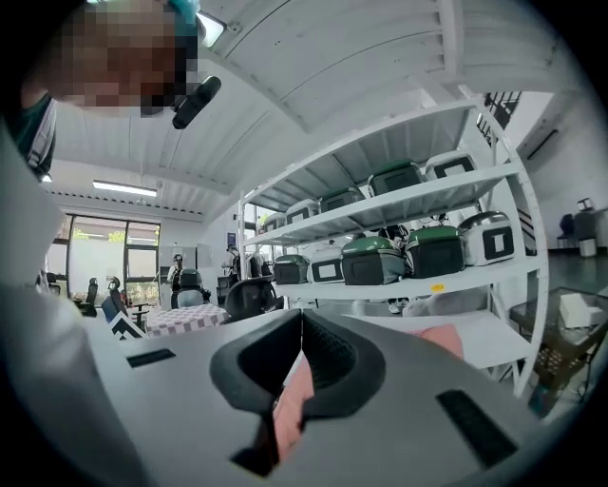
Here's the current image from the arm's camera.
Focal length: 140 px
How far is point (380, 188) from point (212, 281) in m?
Around 4.50 m

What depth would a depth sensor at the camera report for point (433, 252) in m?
Around 0.54 m

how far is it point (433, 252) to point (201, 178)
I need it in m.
Around 3.30 m

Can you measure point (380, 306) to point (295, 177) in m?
Around 2.37 m

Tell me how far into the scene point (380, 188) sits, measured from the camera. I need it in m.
Around 0.69 m

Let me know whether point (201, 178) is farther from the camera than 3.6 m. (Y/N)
N

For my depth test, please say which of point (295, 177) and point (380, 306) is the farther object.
Point (380, 306)

